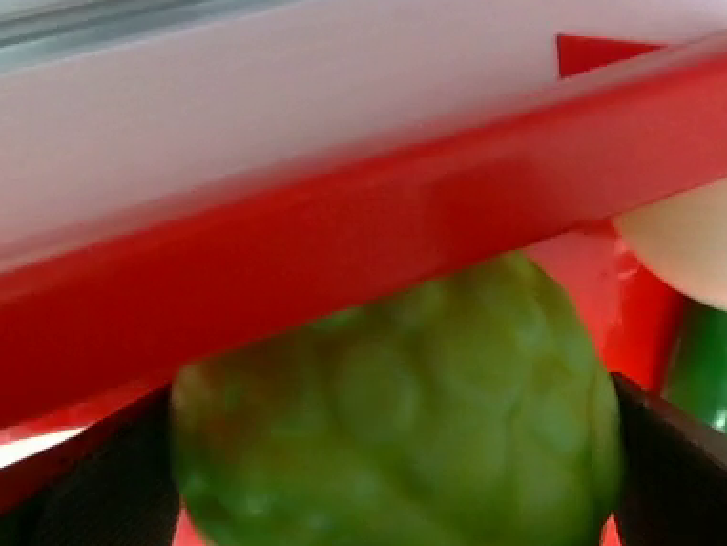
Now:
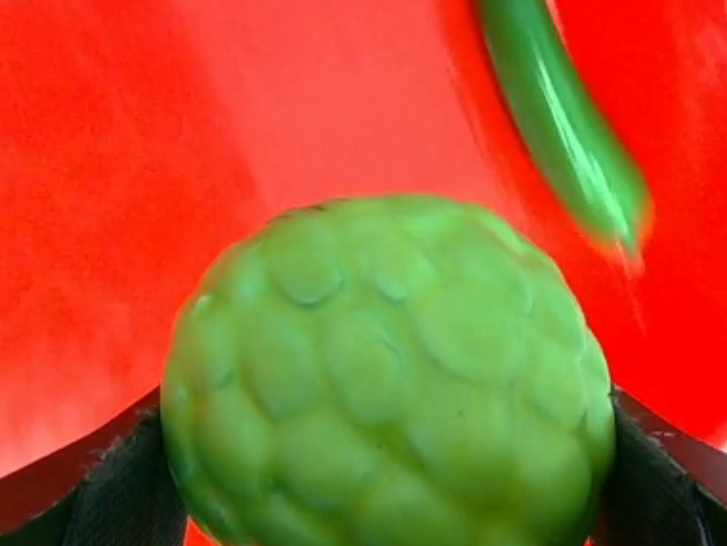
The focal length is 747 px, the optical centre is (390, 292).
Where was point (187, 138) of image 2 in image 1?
hidden
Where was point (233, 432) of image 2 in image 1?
moved
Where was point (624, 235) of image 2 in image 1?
out of view
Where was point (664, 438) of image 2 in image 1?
on the gripper
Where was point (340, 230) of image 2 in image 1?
moved
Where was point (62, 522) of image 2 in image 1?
on the gripper
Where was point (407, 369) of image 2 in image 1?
moved
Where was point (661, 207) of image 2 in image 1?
out of view
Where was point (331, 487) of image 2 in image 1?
moved
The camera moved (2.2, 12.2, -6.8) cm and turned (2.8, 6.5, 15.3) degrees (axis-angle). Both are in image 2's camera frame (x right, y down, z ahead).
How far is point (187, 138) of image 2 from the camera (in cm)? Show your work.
Match in image 1: hidden, so can't triangulate
Depth ~ 22.8 cm
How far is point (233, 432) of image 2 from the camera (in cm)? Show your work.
Match in image 1: it moved, so can't triangulate
Depth ~ 10.4 cm
